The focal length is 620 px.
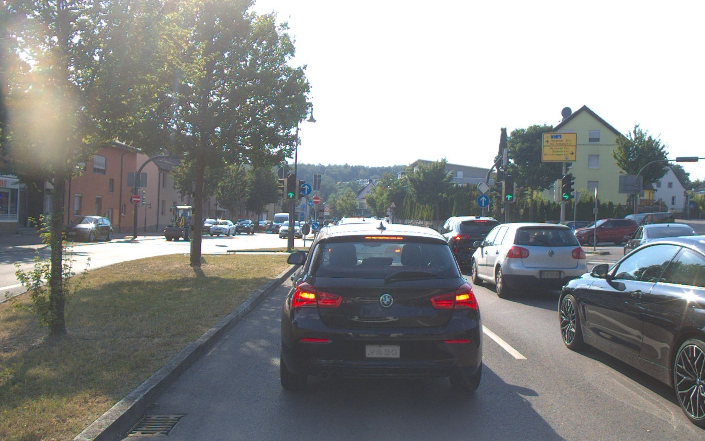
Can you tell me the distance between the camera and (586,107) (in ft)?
226

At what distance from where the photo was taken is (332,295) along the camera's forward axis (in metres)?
4.89

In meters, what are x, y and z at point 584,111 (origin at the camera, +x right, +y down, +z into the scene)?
(25.91, -11.67, 69.18)

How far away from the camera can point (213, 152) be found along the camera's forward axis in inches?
608

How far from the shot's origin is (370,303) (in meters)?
4.67

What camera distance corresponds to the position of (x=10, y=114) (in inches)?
260

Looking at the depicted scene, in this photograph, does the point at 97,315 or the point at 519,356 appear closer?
the point at 519,356

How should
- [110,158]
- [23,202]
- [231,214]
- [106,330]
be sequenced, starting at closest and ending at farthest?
[106,330] → [23,202] → [110,158] → [231,214]

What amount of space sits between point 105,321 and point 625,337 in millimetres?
6578

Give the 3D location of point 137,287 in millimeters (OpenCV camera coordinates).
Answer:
(-4311, 1270, 12463)

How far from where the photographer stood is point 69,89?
6.75 metres

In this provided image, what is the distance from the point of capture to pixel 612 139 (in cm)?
6838

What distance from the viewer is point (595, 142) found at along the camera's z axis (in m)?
68.8

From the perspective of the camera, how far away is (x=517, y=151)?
53324 millimetres

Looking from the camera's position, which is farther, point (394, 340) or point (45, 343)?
point (45, 343)

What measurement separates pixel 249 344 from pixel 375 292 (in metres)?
3.08

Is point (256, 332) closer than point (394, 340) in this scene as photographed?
No

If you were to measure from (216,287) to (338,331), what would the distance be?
8116 mm

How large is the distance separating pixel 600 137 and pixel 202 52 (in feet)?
224

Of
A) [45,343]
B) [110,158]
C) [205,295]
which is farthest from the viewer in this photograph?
[110,158]

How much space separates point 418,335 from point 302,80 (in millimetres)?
12706

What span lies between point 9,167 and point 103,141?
1059 inches

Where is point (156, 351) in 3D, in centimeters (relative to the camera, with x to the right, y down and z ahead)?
(-201, 128, 638)
